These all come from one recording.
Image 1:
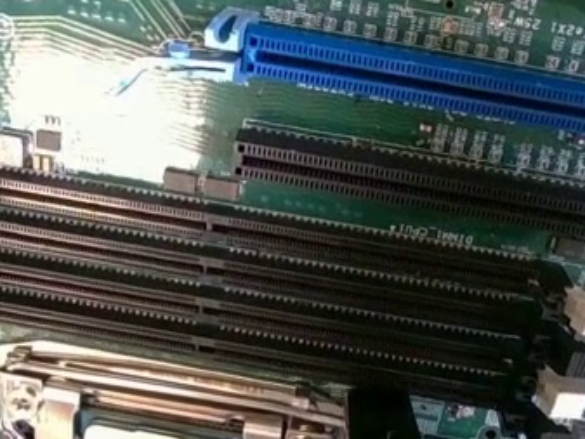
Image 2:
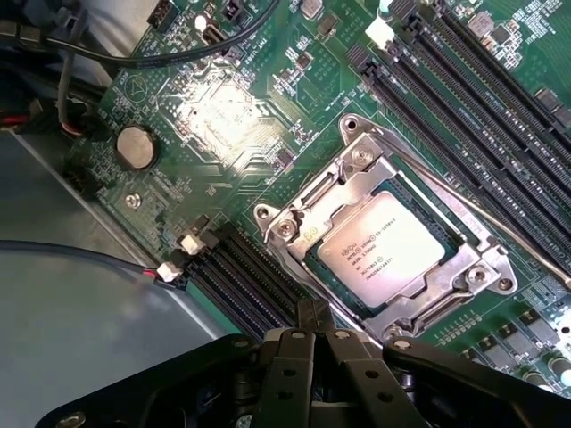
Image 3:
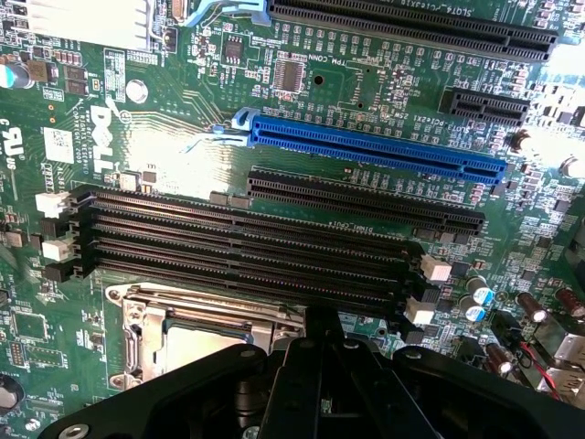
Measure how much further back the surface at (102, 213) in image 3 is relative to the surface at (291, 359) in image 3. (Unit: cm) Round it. By about 5 cm.
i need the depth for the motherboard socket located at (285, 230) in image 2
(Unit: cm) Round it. Somewhere near 16 cm.
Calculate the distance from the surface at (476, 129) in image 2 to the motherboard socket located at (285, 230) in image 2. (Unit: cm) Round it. roughly 9 cm
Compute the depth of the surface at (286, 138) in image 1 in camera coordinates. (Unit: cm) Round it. Roughly 14 cm.
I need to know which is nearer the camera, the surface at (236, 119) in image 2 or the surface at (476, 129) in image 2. The surface at (476, 129) in image 2 is the nearer one.
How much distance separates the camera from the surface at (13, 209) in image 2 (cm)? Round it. Depth: 15 cm.
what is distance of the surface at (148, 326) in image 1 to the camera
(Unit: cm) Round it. The depth is 16 cm.
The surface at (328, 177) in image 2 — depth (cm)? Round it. That's 15 cm.
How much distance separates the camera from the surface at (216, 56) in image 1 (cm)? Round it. Around 12 cm.
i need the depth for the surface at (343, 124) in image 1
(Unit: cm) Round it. Approximately 14 cm.
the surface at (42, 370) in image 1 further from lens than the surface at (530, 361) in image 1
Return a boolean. true
